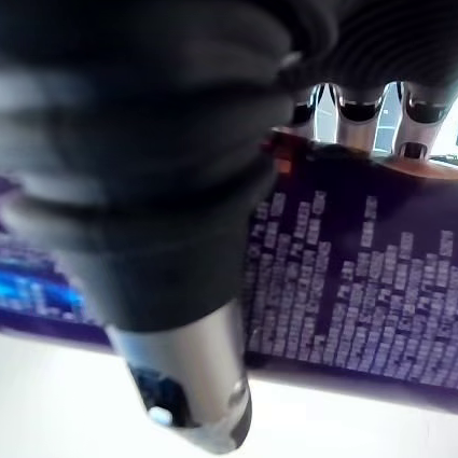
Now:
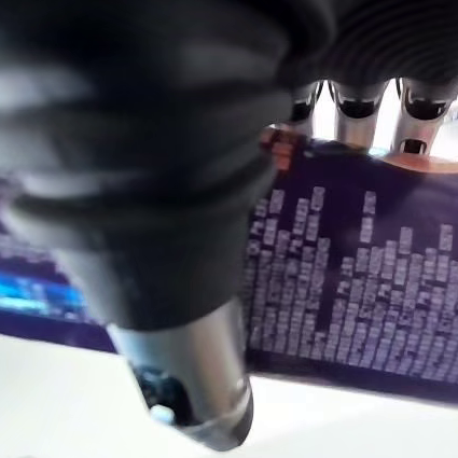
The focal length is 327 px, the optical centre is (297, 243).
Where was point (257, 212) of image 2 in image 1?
moved
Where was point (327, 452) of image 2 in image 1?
out of view
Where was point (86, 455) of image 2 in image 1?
out of view
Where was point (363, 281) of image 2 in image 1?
moved
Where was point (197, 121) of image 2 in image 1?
on the gripper
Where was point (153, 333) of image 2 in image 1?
on the gripper
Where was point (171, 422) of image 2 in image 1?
on the gripper
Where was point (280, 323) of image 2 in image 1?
moved
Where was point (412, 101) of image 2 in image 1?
on the gripper
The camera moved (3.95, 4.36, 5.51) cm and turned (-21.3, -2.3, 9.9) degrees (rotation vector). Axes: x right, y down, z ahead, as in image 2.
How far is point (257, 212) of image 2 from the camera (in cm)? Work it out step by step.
Match in image 1: it moved, so can't triangulate
Estimated depth: about 8.2 cm
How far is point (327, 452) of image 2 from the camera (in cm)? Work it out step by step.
Match in image 1: out of view, so can't triangulate
Estimated depth: about 49.9 cm
